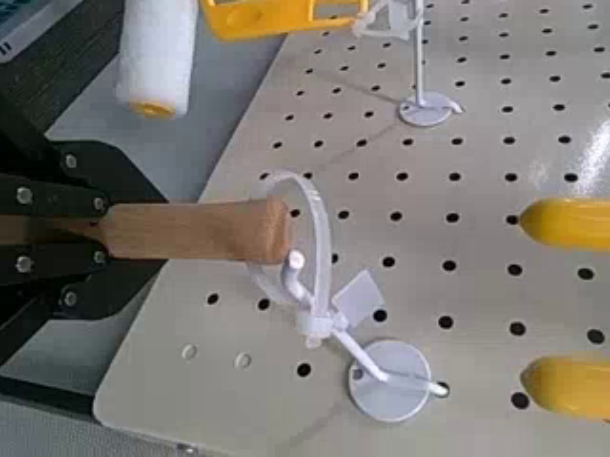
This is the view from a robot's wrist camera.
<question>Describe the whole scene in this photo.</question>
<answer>A pale pegboard fills much of the view, with white metal hooks fixed to it and clear loops hanging from or tied to them. A black gripper on the left holds a wooden piece near one of the loops. Yellow objects are visible at the right and top, along with a white roller-like item at the upper left.</answer>
<question>For the point at [199, 233] and pixel [101, 59], whose distance to the camera is larger? Reply in plain English.</question>
<answer>Pixel [101, 59] is further.</answer>
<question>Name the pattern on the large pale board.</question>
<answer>Rows of small round holes</answer>
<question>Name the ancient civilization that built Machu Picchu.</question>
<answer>Machu Picchu was built by the Inca civilization.</answer>
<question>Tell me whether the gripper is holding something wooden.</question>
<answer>Yes, the black gripper is holding a wooden piece.</answer>
